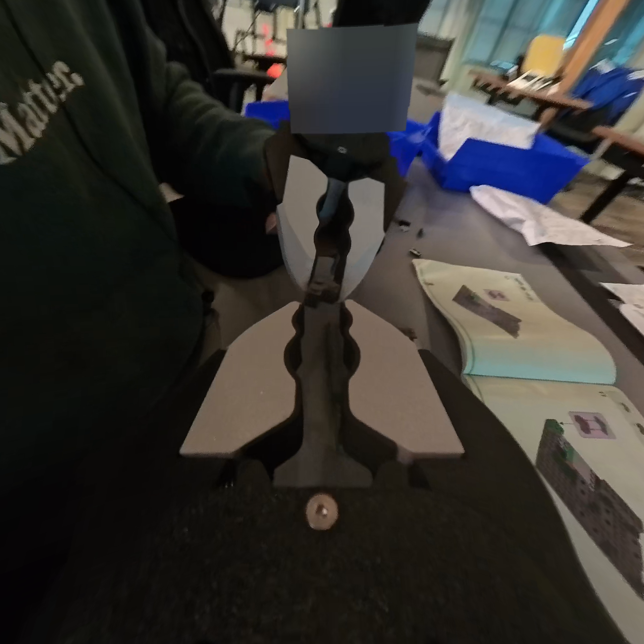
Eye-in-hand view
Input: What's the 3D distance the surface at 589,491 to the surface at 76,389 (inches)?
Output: 14.1 inches
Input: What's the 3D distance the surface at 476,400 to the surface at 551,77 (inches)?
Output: 150.5 inches
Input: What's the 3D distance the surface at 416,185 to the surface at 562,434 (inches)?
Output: 21.0 inches
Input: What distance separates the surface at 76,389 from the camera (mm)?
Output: 143 millimetres
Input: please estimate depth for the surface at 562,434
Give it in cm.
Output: 23.8 centimetres
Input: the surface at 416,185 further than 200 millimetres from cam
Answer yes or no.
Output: Yes
